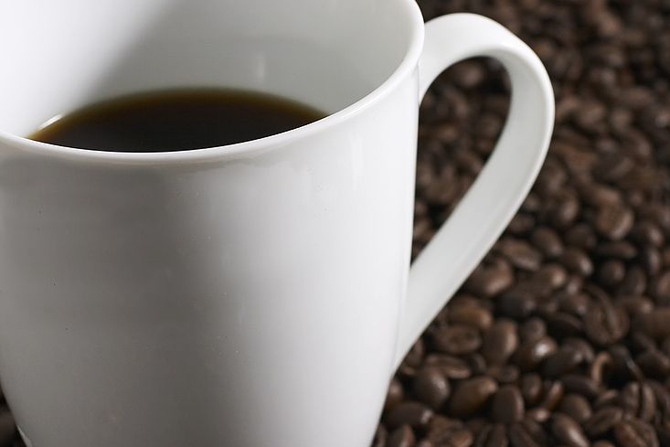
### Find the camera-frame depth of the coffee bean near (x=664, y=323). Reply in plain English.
That's 38.8 centimetres.

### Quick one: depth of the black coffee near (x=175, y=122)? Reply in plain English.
32.9 centimetres.

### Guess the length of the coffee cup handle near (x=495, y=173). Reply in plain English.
I'd guess 6.7 centimetres.

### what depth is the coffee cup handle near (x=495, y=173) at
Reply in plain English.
33.4 centimetres from the camera.

